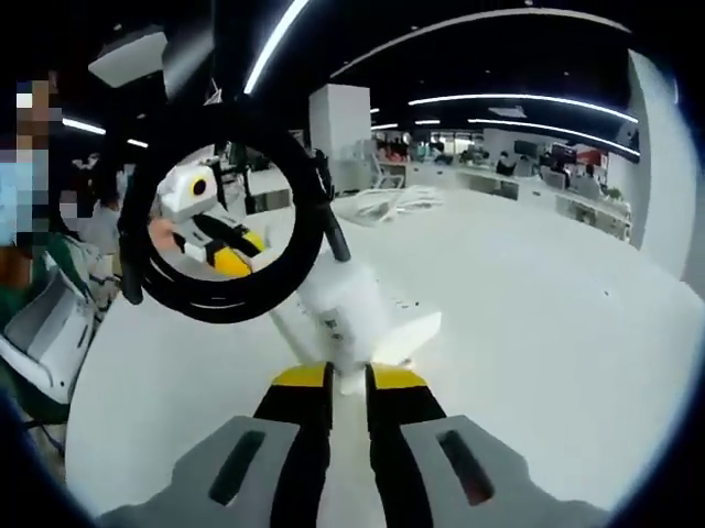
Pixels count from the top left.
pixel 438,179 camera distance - 97 in.
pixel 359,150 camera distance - 156 in.
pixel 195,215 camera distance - 11 in.
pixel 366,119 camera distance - 162 in.
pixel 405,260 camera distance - 12 in.
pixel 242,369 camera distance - 6 in.
